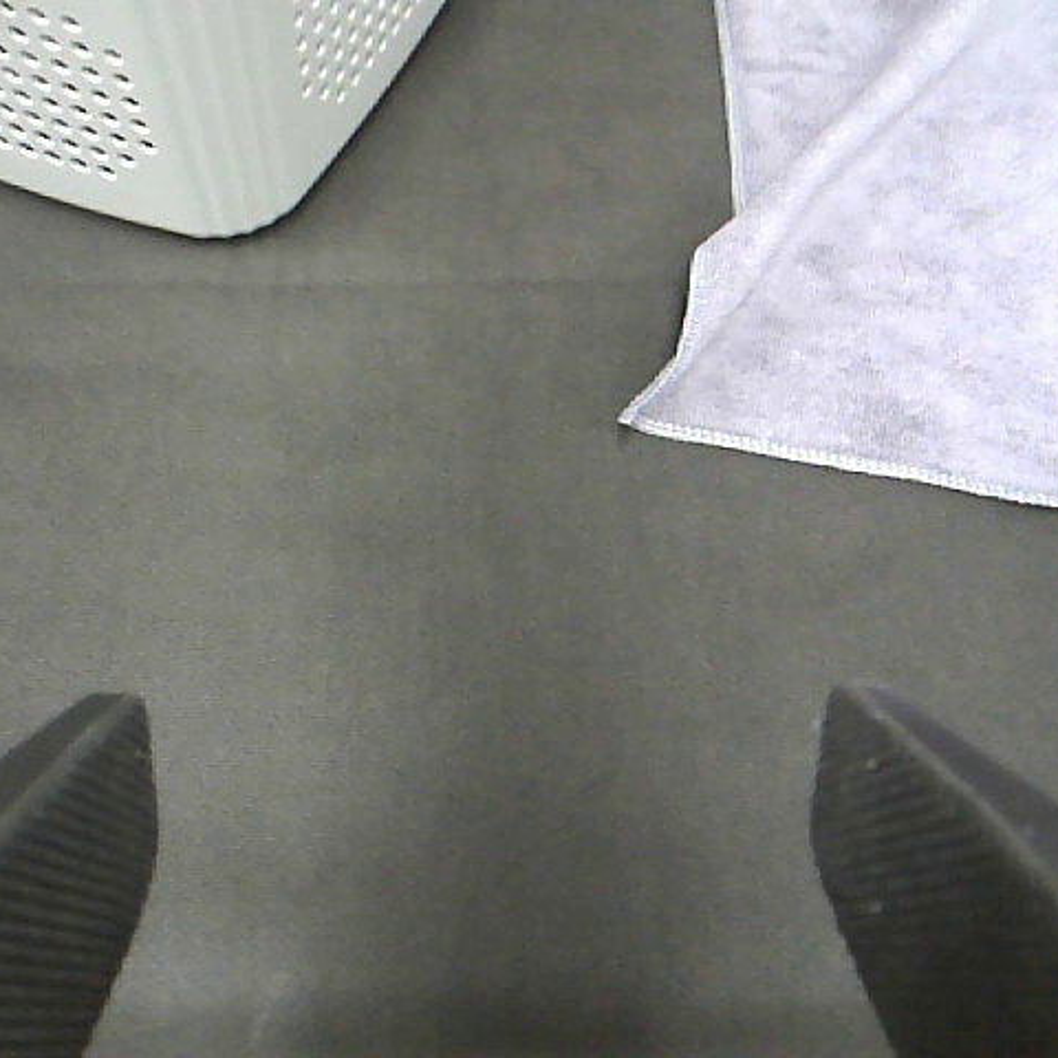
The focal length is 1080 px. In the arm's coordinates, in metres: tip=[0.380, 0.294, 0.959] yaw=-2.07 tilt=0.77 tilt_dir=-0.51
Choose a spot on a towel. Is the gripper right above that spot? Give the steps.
Towel: at (940, 296)
Spot straight below the gripper: (453, 885)
Error right in the image ≈ 0.186 m
Error up in the image ≈ 0.220 m
Image right, in the arm's axes = (cos(yaw), sin(yaw)) = (cos(-2.07), sin(-2.07)) = (-0.479, -0.878)
Image up, in the arm's axes = (-sin(yaw), cos(yaw)) = (0.878, -0.479)
Move = error right * image right + error up * image up = 0.186 * (-0.479, -0.878) + 0.220 * (0.878, -0.479) = (0.104, -0.269) m
Target = tip + move = (0.380, 0.294) + (0.104, -0.269) = (0.484, 0.025) m
Length of the move = sqrt(0.104^2 + (-0.269)^2) = 0.288 m
Lined up (within 0.02 m)? 0.288 >= 0.02, so no
